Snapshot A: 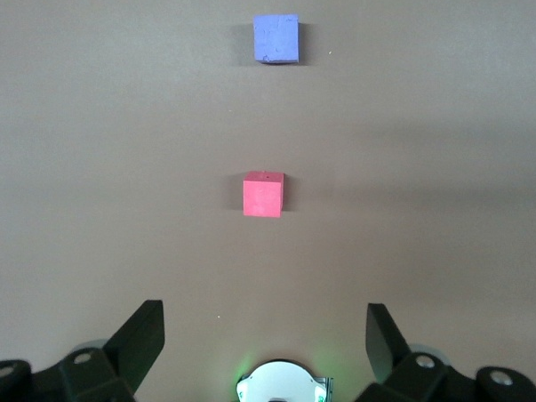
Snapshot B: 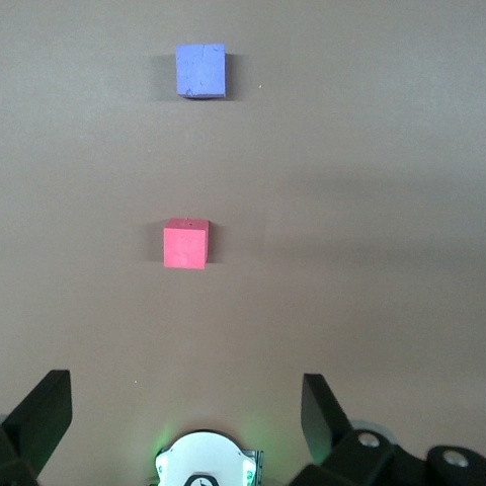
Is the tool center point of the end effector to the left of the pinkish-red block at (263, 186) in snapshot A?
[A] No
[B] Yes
[A]
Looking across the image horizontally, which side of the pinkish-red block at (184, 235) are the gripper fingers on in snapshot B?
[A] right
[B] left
[A]
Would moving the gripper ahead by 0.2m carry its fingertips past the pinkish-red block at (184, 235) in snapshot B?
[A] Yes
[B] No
[B]
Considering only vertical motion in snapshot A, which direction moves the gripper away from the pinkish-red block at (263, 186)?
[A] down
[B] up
[A]
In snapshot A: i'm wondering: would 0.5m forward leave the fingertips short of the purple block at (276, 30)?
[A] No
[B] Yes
[A]
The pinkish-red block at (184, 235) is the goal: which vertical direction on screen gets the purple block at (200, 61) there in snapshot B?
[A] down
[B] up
[A]
